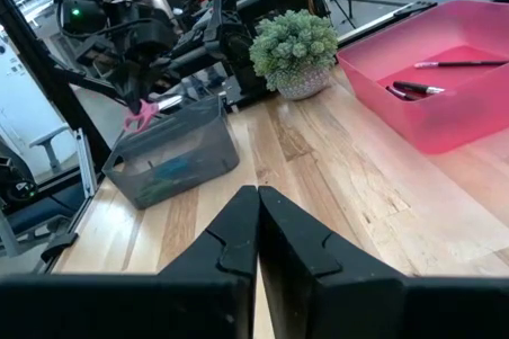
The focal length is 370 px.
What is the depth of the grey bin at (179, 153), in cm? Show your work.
Physical span ≈ 19.1 cm
Opposite edges: (112, 181), (228, 129)
Apparent span = √((228 − 112)² + (181 − 129)²) = 127 px
Depth = focal length × physical span / apparent span = 370 × 19.1 / 127 = 55.6 cm
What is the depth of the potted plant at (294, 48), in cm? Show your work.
Physical span ≈ 13.5 cm
Opposite edges: (280, 91), (307, 11)
Apparent span = √((307 − 280)² + (91 − 11)²) = 84 px
Depth = focal length × physical span / apparent span = 370 × 13.5 / 84 = 59.5 cm
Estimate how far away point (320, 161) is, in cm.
45.1
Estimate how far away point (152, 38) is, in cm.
57.5
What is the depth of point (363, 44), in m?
0.558
